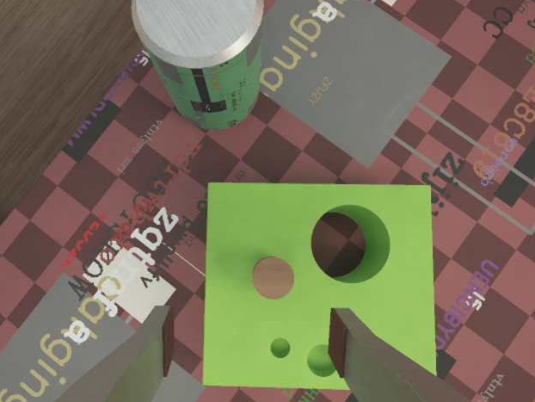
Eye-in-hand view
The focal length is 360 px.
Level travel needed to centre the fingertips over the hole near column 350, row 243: 7.6 cm
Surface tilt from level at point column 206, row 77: 90 degrees
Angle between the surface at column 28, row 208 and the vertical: 90 degrees
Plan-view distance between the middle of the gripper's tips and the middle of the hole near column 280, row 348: 3.5 cm
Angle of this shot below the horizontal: 82 degrees
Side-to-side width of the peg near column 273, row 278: 2.5 cm
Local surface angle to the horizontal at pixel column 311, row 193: 0 degrees
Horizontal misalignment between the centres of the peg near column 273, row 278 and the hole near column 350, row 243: 5.7 cm
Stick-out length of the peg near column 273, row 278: 2.7 cm
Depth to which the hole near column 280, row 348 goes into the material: 1.1 cm
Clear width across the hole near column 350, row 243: 5.2 cm
